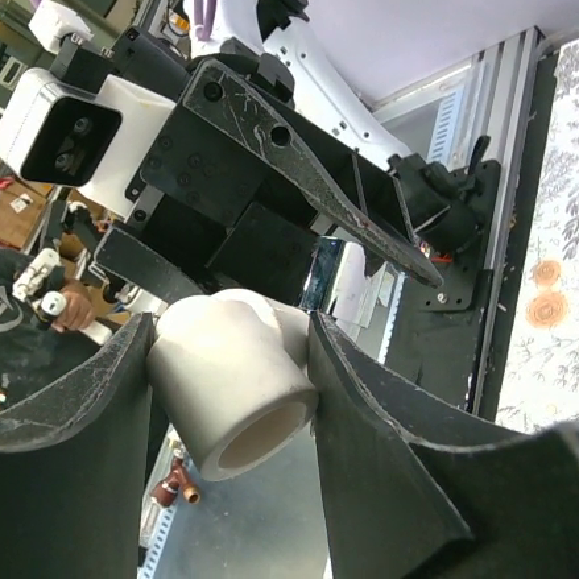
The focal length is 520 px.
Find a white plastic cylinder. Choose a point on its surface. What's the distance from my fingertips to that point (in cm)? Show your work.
Where the fingertips would meet: pixel (231, 325), depth: about 14.9 cm
White plastic cylinder: pixel (234, 393), depth: about 11.2 cm
Forward = object depth - fingertip depth = 11.2 - 14.9 = -3.7 cm
Right of the fingertips: about 0.1 cm
Down from the fingertips: about 1.0 cm
Total distance = sqrt(forward^2 + right^2 + down^2) = sqrt((-3.7)^2 + 0.1^2 + 1.0^2) = 3.8 cm
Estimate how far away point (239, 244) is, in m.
0.234
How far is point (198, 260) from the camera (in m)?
0.246
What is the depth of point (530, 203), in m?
0.564
